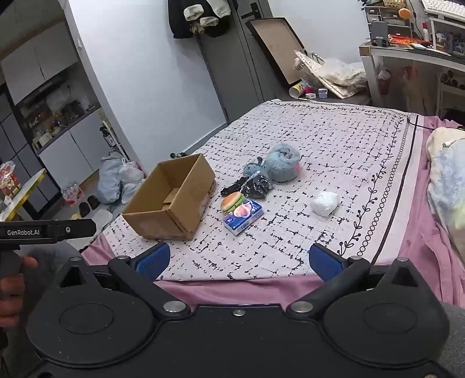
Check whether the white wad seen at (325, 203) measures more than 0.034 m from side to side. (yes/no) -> yes
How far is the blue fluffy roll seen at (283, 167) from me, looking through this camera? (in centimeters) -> approximately 44 cm
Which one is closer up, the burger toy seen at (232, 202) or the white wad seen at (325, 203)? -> the white wad
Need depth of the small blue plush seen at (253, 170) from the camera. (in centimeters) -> approximately 52 cm
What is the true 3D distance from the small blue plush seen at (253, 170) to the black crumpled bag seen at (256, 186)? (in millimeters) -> approximately 76 mm
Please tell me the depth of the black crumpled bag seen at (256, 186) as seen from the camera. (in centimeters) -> approximately 46 cm
